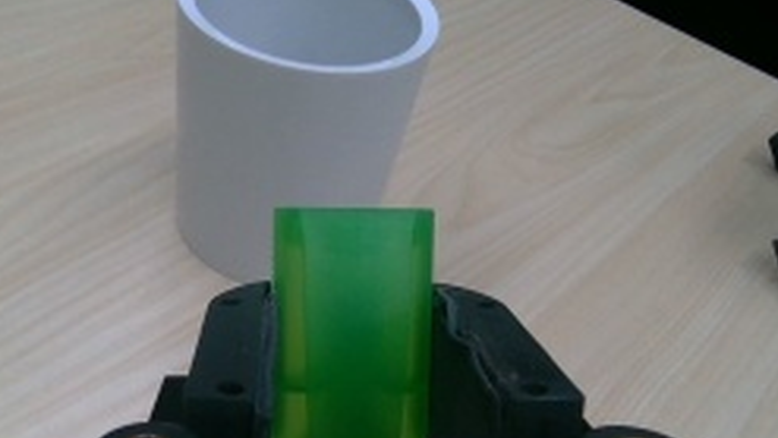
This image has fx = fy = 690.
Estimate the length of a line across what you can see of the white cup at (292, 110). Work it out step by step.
True span ~ 7.7 cm
Edge pixels: (177, 110), (411, 110)
Span in pixels = 411 - 177 = 234 px
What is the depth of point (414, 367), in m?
0.095
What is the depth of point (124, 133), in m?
0.315
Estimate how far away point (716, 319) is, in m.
0.294
